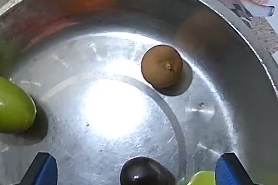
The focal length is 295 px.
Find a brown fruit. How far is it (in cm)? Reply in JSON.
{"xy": [161, 65], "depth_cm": 16.8}
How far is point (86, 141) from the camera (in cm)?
18.7
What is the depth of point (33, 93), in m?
0.203
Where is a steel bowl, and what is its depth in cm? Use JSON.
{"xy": [241, 104], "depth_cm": 16.5}
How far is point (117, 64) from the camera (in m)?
0.197
